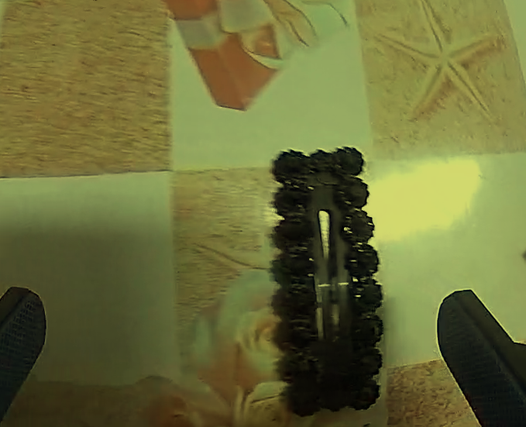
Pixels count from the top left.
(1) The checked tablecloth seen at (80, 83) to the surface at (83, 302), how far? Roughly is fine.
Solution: About 7 cm
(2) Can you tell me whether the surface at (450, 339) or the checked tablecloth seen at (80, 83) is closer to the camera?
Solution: The surface at (450, 339)
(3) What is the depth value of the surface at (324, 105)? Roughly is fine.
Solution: About 15 cm
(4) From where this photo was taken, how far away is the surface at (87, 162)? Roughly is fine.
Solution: About 14 cm
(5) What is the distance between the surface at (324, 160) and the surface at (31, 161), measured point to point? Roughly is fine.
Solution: About 9 cm
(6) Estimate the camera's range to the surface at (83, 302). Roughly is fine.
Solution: About 14 cm
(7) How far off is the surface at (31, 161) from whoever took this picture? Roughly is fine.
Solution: About 14 cm
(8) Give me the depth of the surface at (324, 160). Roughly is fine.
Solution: About 15 cm
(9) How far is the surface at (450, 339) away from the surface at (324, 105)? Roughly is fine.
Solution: About 8 cm
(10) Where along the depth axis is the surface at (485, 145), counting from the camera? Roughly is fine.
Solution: About 15 cm
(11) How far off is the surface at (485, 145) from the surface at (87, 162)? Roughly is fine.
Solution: About 13 cm
